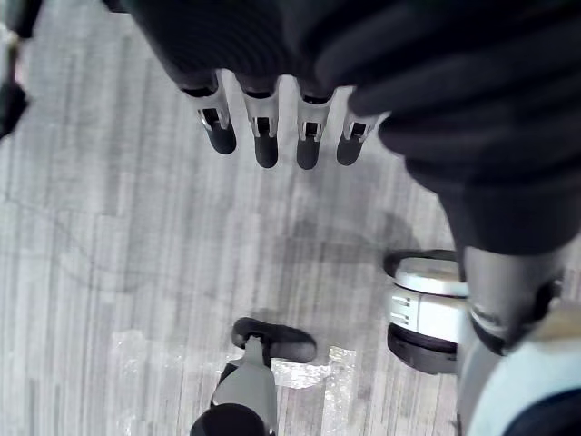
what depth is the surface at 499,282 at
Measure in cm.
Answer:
8.2
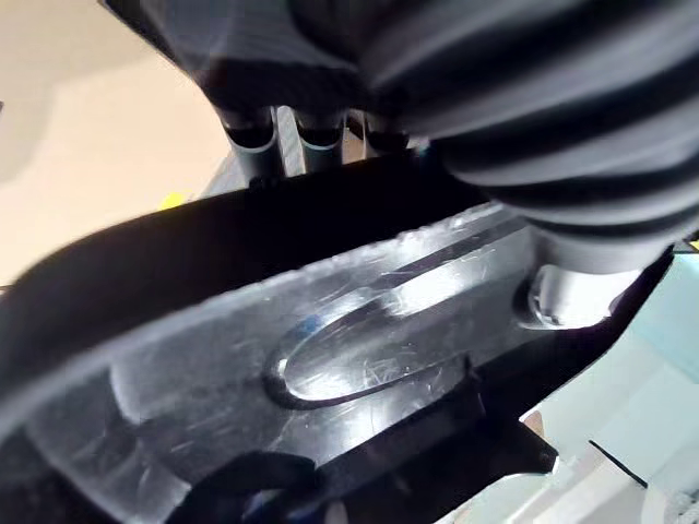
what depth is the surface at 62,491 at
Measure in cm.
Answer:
6.6
